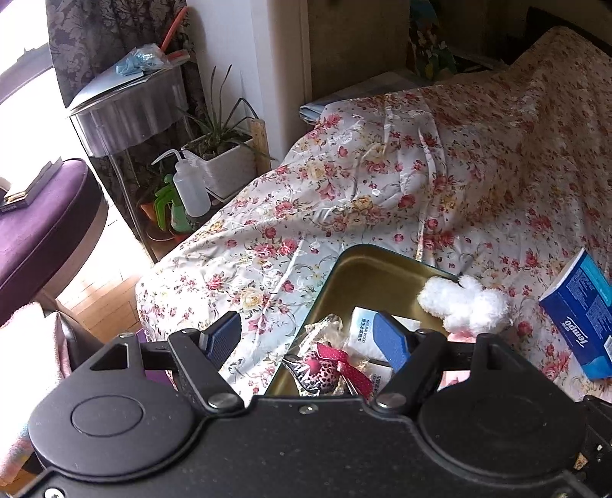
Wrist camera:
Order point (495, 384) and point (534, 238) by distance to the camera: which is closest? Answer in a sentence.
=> Point (495, 384) sits closer.
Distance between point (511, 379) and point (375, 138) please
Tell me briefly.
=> Roughly 35.7 cm.
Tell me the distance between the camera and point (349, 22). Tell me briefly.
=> 40.0 cm, roughly.
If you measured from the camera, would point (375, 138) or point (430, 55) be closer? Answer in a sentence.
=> It's point (375, 138).
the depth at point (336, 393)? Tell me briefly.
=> Roughly 21.1 cm from the viewpoint.
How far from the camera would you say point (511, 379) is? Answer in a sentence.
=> That's 5.7 cm.
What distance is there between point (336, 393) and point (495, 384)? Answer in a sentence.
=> They're about 17.6 cm apart.
